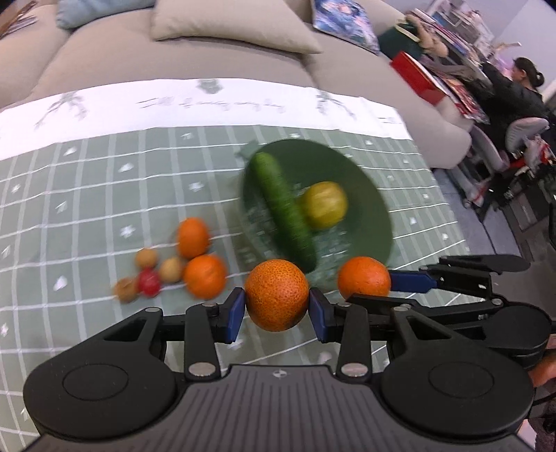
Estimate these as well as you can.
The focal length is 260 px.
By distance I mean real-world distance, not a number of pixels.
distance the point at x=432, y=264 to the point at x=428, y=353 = 15.3 cm
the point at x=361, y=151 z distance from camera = 49.5 cm
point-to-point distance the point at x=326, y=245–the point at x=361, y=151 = 25.2 cm
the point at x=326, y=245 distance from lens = 35.8 cm
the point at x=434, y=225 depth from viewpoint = 48.1 cm
